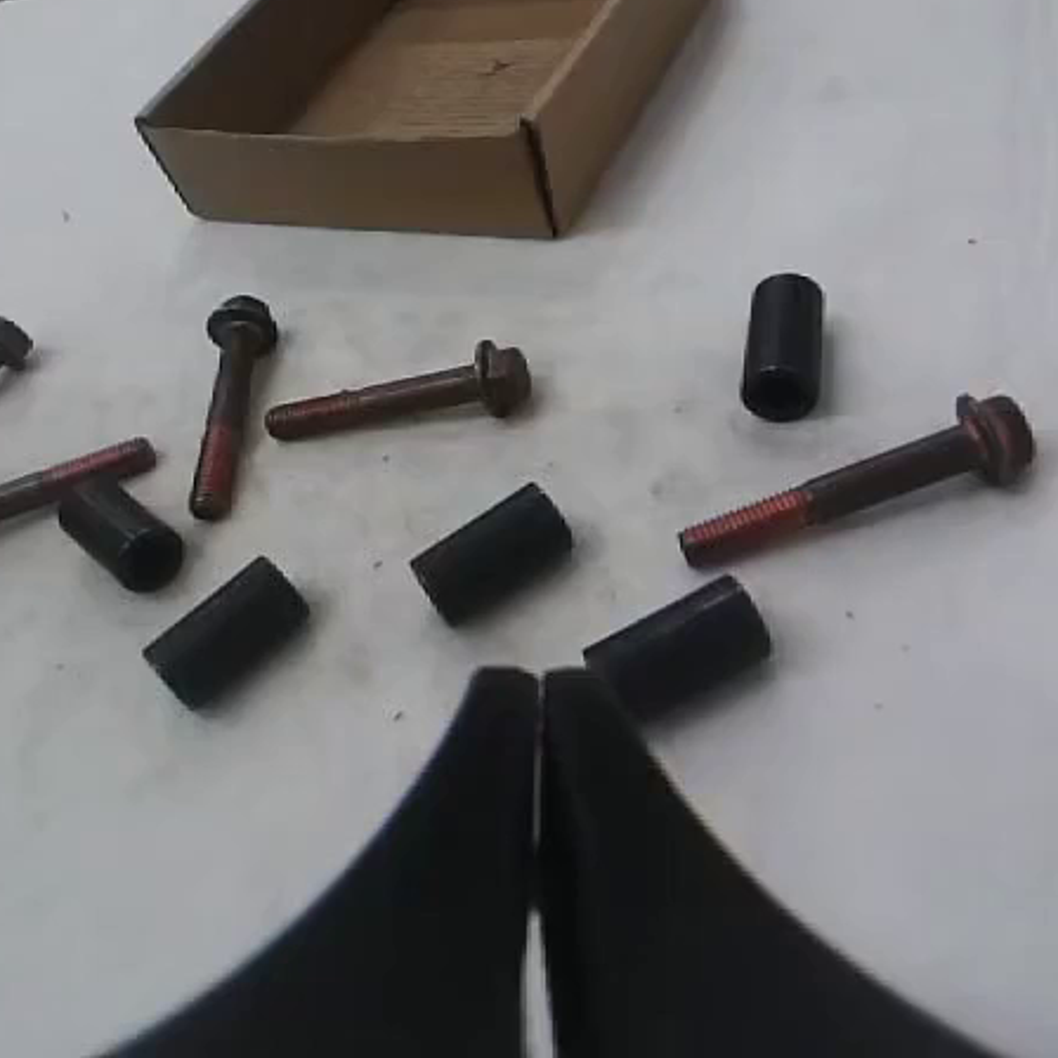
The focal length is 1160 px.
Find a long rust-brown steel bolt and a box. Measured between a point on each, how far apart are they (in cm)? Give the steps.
Long rust-brown steel bolt: pixel (993, 445), depth ~ 24.0 cm
Box: pixel (426, 76), depth ~ 43.6 cm
Difference in the image plane ~ 19.3 cm
Depth difference = 43.6 - 24.0 = 19.6 cm
Distance = sqrt(difference in the image plane**2 + depth difference**2) = sqrt(19.3**2 + 19.6**2) = 27.5 cm
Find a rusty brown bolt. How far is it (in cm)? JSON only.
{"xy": [242, 327], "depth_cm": 34.0}
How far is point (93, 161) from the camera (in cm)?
46.6
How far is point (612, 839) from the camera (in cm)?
8.4
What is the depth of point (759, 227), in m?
0.326
